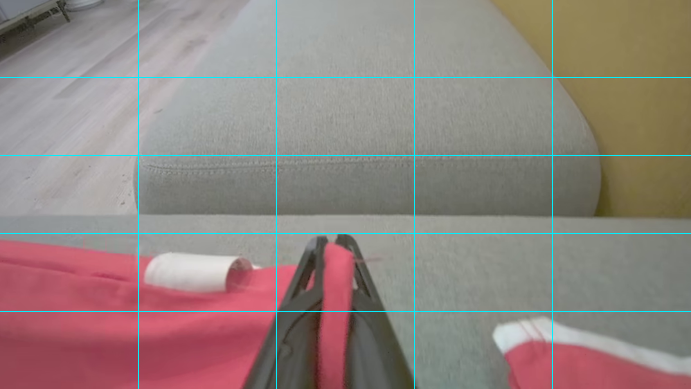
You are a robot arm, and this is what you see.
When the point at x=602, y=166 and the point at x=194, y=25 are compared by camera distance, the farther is the point at x=194, y=25.
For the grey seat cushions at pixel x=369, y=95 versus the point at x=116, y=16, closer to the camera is the grey seat cushions at pixel x=369, y=95.
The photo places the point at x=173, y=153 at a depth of 38.6 cm.
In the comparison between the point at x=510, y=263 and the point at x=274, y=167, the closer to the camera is the point at x=510, y=263.
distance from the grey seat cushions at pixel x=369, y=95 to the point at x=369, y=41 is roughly 14.1 cm
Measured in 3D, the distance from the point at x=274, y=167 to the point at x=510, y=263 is 24.7 cm.
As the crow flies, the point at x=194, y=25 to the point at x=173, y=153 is 187.2 cm.
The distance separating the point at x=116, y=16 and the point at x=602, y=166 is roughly 283.4 cm.
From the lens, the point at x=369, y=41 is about 50.4 cm away.
